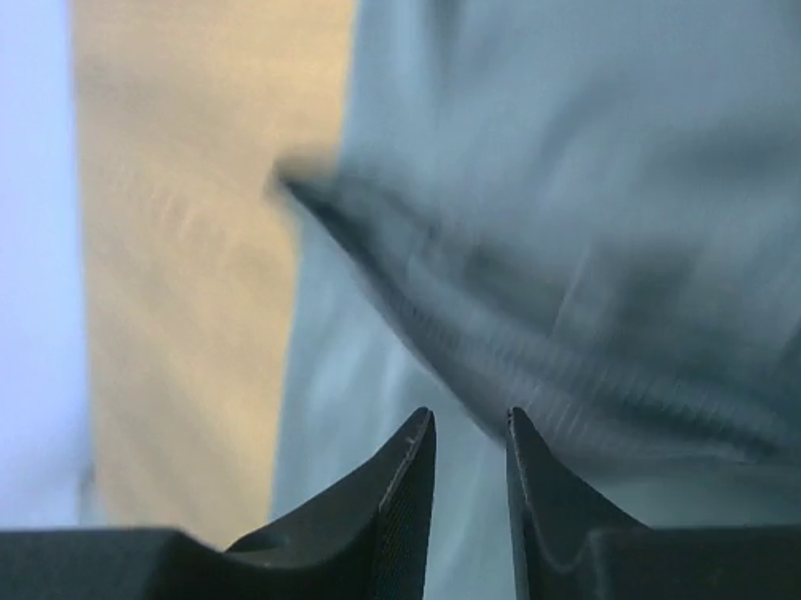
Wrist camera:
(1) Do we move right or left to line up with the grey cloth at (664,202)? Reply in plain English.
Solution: The grey cloth at (664,202) is positioned to the gripper's right.
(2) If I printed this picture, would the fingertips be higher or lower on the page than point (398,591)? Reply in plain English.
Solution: In the picture, the fingertips appear higher than point (398,591).
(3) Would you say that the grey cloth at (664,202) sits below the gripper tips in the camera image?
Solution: No.
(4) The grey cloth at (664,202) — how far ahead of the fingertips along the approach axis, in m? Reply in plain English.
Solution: The axial distance from the jaws to the grey cloth at (664,202) is 0.051 m.
